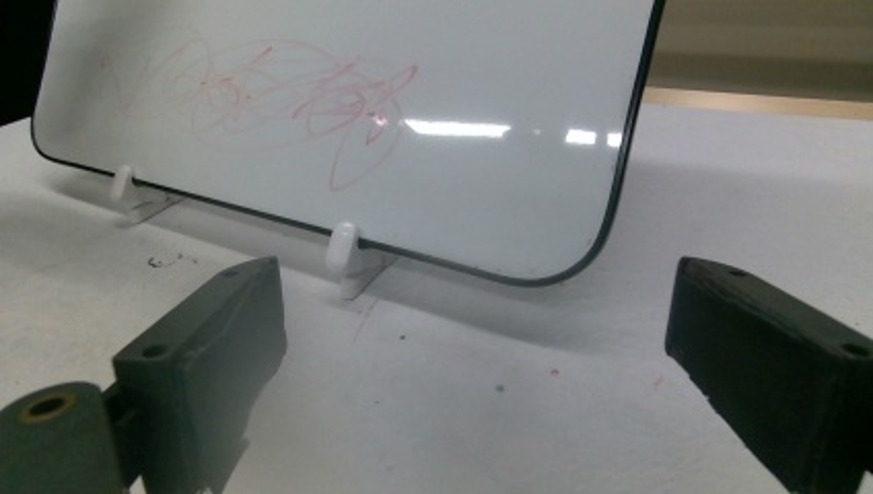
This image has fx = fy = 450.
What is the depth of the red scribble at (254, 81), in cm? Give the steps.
True size ≈ 5.8 cm
Endpoints: (239, 151), (263, 42)
Size in pixels = √((263 − 239)² + (151 − 42)²) = 112 px
Distance = focal length × true size / size in pixels = 450 × 5.8 / 112 = 23.3 cm
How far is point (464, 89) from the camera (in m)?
0.18
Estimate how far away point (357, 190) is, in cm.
20.2
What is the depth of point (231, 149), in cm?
23.6
